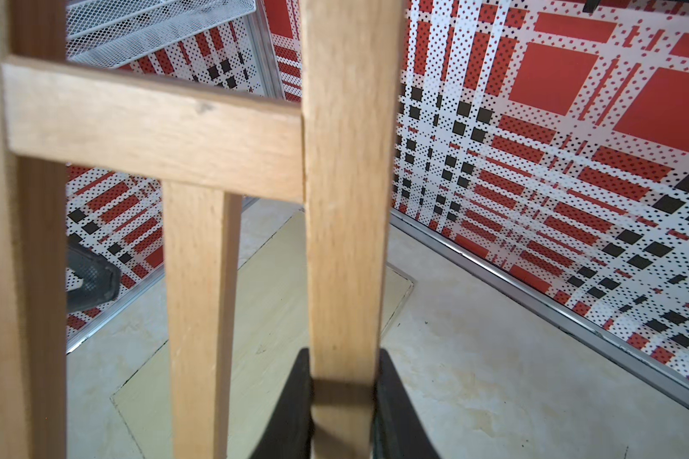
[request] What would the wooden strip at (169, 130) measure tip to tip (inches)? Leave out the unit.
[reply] 2.6
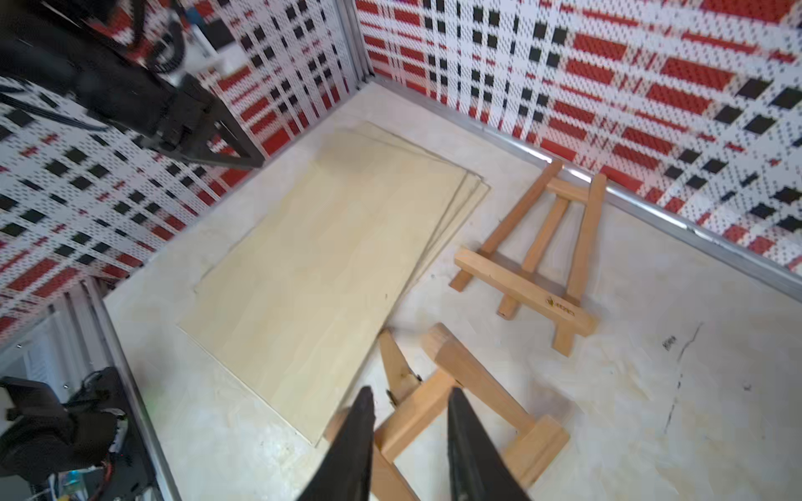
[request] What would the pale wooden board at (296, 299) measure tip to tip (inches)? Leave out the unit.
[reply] 18.2
